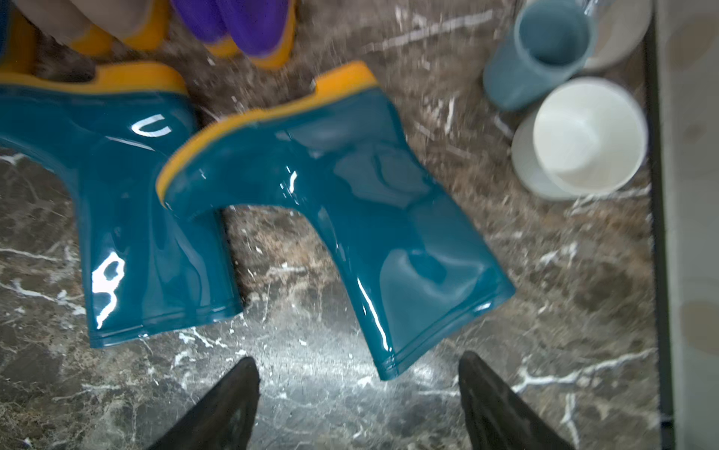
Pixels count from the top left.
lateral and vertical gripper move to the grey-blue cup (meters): right by 0.20, up by 0.12
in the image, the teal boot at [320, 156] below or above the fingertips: above
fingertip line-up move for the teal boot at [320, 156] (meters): left by 0.04, up by 0.03
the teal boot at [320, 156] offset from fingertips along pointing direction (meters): 0.19
